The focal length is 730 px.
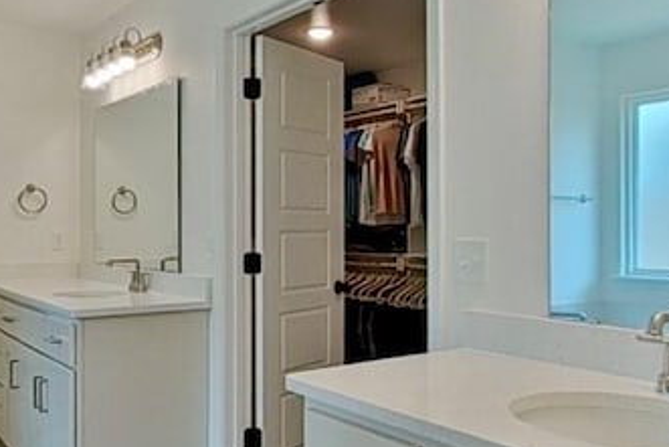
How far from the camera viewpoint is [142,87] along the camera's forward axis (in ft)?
12.1

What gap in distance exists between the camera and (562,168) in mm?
1749

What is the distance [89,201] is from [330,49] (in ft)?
5.66

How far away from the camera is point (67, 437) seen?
111 inches

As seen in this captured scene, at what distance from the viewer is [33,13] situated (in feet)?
13.3

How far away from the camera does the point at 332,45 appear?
175 inches

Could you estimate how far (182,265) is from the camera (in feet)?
10.8

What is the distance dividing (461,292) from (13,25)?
11.5 feet

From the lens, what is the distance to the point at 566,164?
175cm

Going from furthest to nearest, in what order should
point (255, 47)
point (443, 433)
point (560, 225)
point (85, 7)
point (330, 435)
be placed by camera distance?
point (85, 7) > point (255, 47) > point (560, 225) > point (330, 435) > point (443, 433)

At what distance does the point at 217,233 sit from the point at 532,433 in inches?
80.8

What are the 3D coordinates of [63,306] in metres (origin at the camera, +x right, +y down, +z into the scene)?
(-1.05, 0.32, 2.88)

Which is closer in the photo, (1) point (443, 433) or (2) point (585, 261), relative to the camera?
(1) point (443, 433)

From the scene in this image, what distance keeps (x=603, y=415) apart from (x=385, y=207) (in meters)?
2.93

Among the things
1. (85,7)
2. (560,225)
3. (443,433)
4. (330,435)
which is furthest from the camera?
(85,7)

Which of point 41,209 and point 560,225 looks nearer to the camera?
point 560,225

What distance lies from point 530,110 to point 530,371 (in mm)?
638

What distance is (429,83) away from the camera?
1995 millimetres

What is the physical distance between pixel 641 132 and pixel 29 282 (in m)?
3.51

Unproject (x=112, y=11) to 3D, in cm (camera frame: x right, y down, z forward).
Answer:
(-120, -115, 399)

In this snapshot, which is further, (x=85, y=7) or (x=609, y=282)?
(x=85, y=7)

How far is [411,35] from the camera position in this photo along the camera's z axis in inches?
164

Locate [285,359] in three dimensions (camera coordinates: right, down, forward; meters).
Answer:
(-0.21, 0.58, 3.14)
